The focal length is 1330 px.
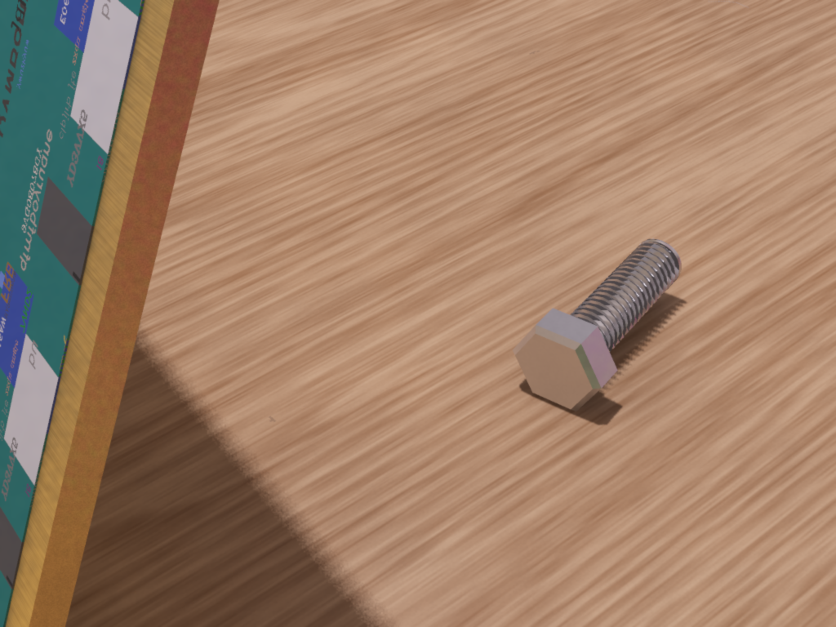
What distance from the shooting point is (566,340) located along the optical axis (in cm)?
36.3

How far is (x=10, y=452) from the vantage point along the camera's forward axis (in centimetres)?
26.5

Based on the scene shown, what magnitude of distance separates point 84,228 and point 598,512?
16.7 centimetres

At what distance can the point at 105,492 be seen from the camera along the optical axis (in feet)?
1.166

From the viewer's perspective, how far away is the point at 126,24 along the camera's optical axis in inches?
8.71

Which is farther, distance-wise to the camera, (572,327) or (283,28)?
(283,28)

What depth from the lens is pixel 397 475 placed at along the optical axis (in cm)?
35.8

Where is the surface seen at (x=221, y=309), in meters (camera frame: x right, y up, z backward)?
(-0.061, 0.001, -0.416)

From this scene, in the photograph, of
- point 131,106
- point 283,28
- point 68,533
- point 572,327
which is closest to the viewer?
point 131,106

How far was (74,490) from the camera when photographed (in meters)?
0.251

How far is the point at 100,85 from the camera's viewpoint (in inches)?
9.02

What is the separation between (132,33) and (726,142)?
0.312m

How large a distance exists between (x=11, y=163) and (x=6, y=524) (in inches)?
2.83

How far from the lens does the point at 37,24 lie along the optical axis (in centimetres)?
24.7

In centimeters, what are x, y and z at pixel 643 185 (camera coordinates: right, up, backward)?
(7.9, 4.5, -46.6)

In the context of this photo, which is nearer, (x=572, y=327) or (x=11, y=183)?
(x=11, y=183)

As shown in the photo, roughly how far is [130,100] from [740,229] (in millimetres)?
271
